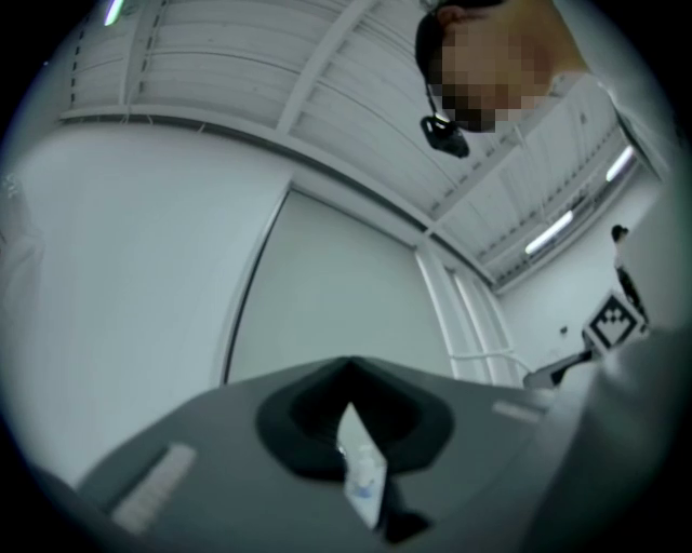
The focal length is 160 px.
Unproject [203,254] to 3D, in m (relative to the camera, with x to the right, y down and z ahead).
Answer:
(-0.446, -0.068, 0.411)

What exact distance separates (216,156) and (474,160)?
6.826ft

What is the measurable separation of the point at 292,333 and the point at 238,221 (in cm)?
47.9

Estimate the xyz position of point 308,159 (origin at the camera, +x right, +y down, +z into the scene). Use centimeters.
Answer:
(-31.1, -96.1, 115.3)

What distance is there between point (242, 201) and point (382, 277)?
90.6 centimetres

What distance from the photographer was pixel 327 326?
26.66 inches

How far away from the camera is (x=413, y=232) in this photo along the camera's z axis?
154.1 centimetres

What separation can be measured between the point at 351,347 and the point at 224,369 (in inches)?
19.50

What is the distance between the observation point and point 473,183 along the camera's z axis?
1.240 m

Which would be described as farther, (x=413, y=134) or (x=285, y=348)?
(x=413, y=134)

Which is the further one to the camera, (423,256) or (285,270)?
(423,256)

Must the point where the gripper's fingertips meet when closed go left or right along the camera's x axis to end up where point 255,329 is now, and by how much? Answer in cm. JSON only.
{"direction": "left", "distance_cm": 33.0}

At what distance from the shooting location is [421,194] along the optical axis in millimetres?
1466

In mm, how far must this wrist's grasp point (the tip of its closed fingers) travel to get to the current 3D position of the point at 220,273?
495

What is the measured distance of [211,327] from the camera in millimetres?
333

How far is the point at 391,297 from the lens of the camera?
101.8cm

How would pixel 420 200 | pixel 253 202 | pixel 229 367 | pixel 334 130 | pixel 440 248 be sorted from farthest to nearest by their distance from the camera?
pixel 440 248
pixel 420 200
pixel 334 130
pixel 253 202
pixel 229 367

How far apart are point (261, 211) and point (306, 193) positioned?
616 mm

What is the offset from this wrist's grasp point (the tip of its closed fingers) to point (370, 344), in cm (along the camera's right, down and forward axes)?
(10.5, 27.2, 62.9)

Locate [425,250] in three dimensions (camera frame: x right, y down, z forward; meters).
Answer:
(0.812, -0.268, 1.573)

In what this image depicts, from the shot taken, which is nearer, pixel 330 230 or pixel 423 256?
pixel 330 230

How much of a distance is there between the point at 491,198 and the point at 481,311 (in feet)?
4.484

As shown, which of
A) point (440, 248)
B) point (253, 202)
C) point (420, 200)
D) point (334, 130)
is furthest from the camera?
point (440, 248)

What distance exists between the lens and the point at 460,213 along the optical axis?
1593 mm

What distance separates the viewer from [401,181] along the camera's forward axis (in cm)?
135.1

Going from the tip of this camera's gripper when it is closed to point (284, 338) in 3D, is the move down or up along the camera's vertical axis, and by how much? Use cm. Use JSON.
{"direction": "down", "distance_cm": 17.8}

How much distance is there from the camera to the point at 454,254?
2006 mm
